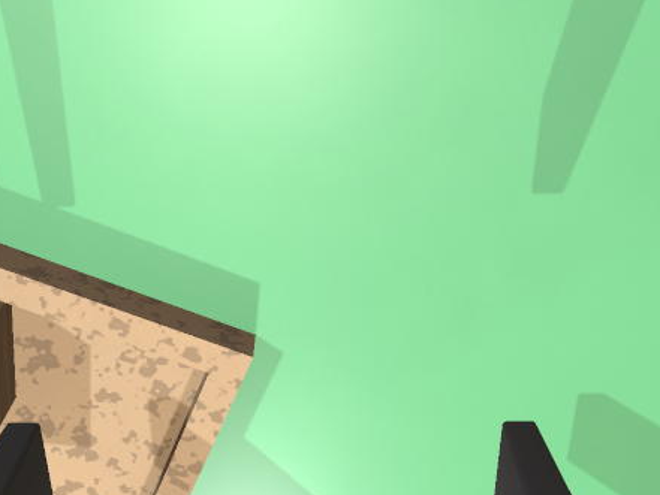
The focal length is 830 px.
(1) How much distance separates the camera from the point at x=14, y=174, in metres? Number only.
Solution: 0.18
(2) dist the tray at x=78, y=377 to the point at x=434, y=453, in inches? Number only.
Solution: 4
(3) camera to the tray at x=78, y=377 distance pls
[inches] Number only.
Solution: 8
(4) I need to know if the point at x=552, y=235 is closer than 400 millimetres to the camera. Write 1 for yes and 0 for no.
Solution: 1
